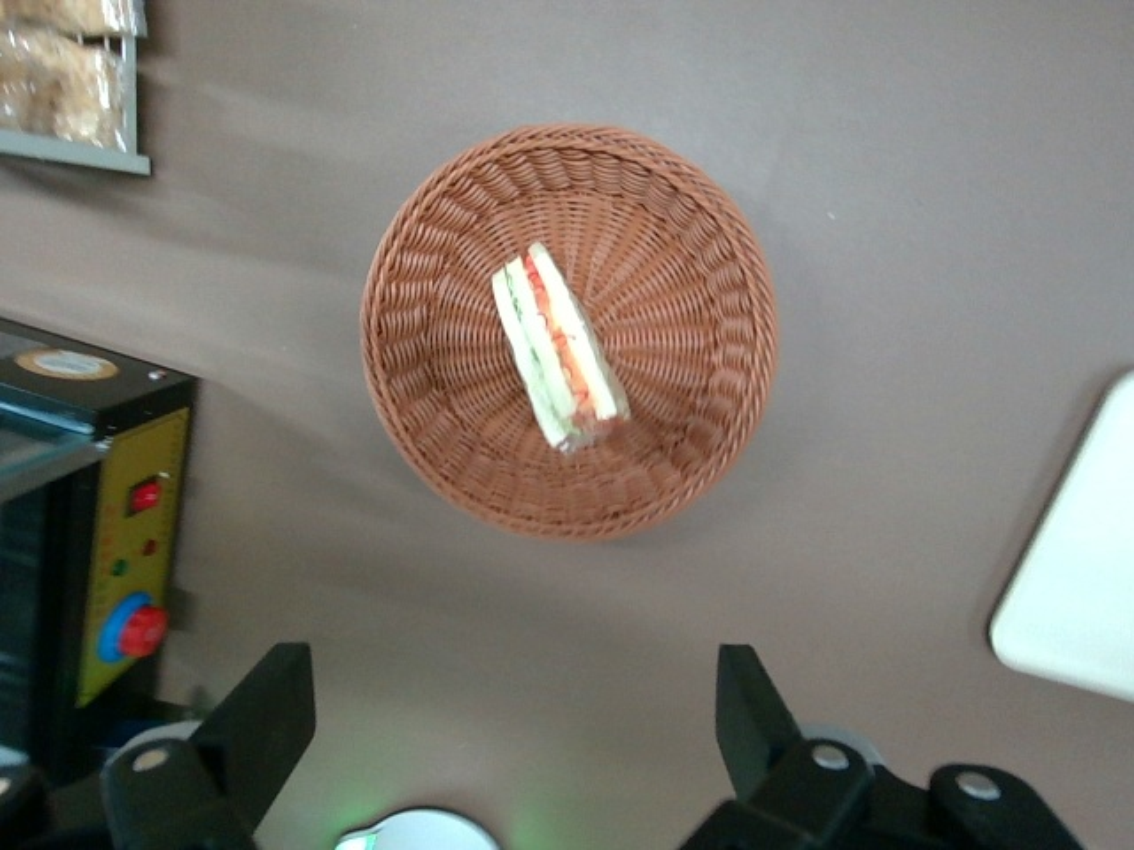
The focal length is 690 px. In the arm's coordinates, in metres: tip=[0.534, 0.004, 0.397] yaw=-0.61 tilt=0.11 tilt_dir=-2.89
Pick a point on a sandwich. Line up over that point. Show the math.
Sandwich: at (555, 346)
Spot straight below the gripper: (581, 410)
Gap right in the picture: about -0.018 m
Gap up in the picture: about 0.036 m
Picture right, in the arm's axes = (cos(yaw), sin(yaw)) = (cos(-0.61), sin(-0.61)) = (0.820, -0.573)
Picture up, in the arm's axes = (-sin(yaw), cos(yaw)) = (0.573, 0.820)
Move = gap right * picture right + gap up * picture up = -0.018 * (0.820, -0.573) + 0.036 * (0.573, 0.820) = (0.006, 0.040) m
Target = tip + move = (0.534, 0.004) + (0.006, 0.040) = (0.540, 0.044) m
Length of the move = sqrt(0.006^2 + 0.040^2) = 0.040 m
Lined up to begin with (within 0.02 m)? 0.040 >= 0.02, so no
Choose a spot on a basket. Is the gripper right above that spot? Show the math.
Basket: at (690, 319)
Spot straight below the gripper: (581, 410)
Gap right in the picture: about 0.076 m
Gap up in the picture: about 0.045 m
Picture right, in the arm's axes = (cos(yaw), sin(yaw)) = (cos(-0.61), sin(-0.61)) = (0.820, -0.573)
Picture up, in the arm's axes = (-sin(yaw), cos(yaw)) = (0.573, 0.820)
Move = gap right * picture right + gap up * picture up = 0.076 * (0.820, -0.573) + 0.045 * (0.573, 0.820) = (0.088, -0.007) m
Target = tip + move = (0.534, 0.004) + (0.088, -0.007) = (0.622, -0.003) m
Length of the move = sqrt(0.088^2 + (-0.007)^2) = 0.088 m
Lined up (within 0.02 m)? 0.088 >= 0.02, so no
